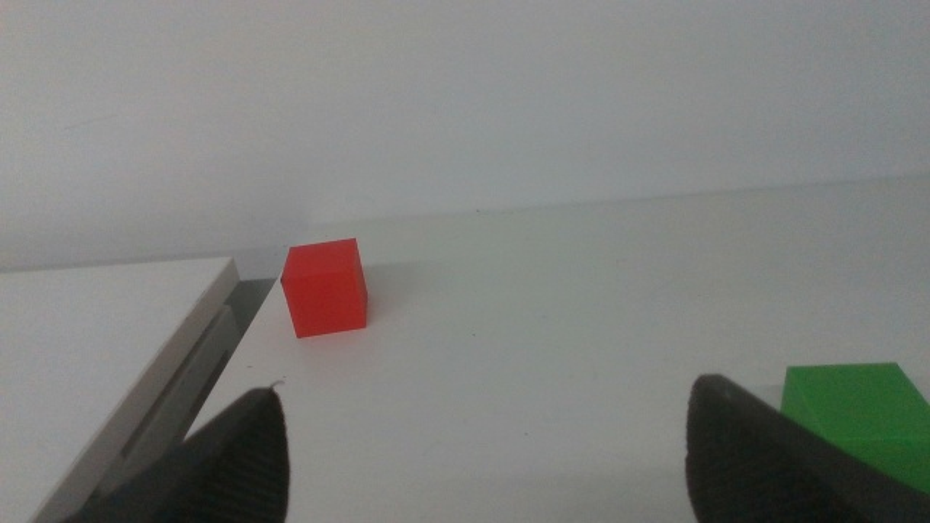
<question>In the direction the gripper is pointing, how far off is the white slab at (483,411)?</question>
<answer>23.1cm.</answer>
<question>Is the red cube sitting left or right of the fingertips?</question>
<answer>Left.</answer>
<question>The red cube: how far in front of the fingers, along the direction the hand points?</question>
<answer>32.5cm.</answer>
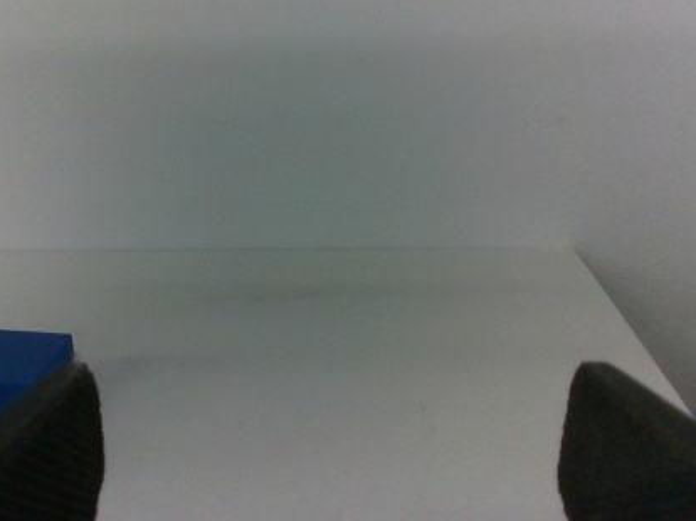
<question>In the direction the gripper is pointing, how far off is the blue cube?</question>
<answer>25.7cm.</answer>
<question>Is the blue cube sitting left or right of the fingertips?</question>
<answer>Left.</answer>
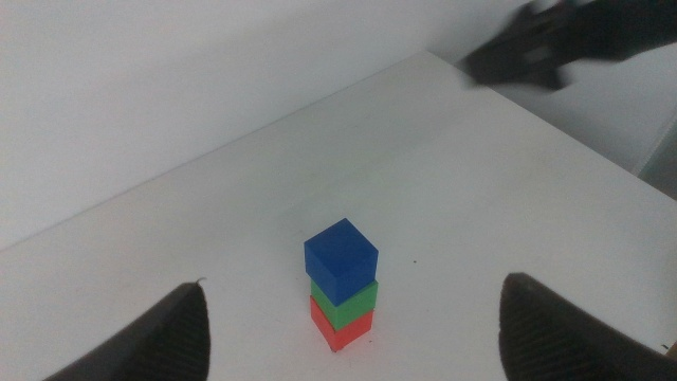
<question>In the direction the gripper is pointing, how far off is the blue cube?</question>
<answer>28.2cm.</answer>
